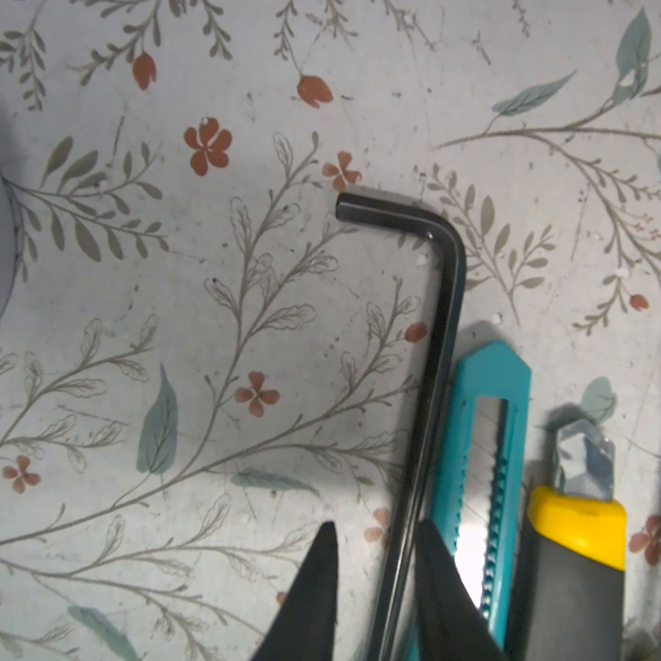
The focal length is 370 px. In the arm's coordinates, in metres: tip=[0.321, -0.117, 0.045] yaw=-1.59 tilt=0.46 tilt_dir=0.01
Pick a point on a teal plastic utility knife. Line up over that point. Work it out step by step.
Teal plastic utility knife: at (492, 435)
Spot straight below the gripper: (373, 487)
Offset right in the picture ~ 0.041 m
Offset up in the picture ~ 0.017 m
Picture right, in the arm's axes = (cos(yaw), sin(yaw)) = (cos(-1.59), sin(-1.59)) = (-0.019, -1.000)
Picture up, in the arm's axes = (-sin(yaw), cos(yaw)) = (1.000, -0.019)
Move = offset right * picture right + offset up * picture up = 0.041 * (-0.019, -1.000) + 0.017 * (1.000, -0.019) = (0.016, -0.041) m
Goal = tip + move = (0.321, -0.117) + (0.016, -0.041) = (0.337, -0.158) m
Distance to move = sqrt(0.016**2 + (-0.041)**2) = 0.044 m
Lined up before the move (within 0.02 m)? 0.044 >= 0.02, so no
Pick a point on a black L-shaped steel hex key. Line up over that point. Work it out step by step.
Black L-shaped steel hex key: at (427, 401)
Spot straight below the gripper: (373, 487)
Offset right in the picture ~ 0.018 m
Offset up in the picture ~ 0.028 m
Picture right, in the arm's axes = (cos(yaw), sin(yaw)) = (cos(-1.59), sin(-1.59)) = (-0.019, -1.000)
Picture up, in the arm's axes = (-sin(yaw), cos(yaw)) = (1.000, -0.019)
Move = offset right * picture right + offset up * picture up = 0.018 * (-0.019, -1.000) + 0.028 * (1.000, -0.019) = (0.028, -0.019) m
Goal = tip + move = (0.321, -0.117) + (0.028, -0.019) = (0.349, -0.136) m
Distance to move = sqrt(0.028**2 + (-0.019)**2) = 0.034 m
Lined up before the move (within 0.02 m)? 0.034 >= 0.02, so no
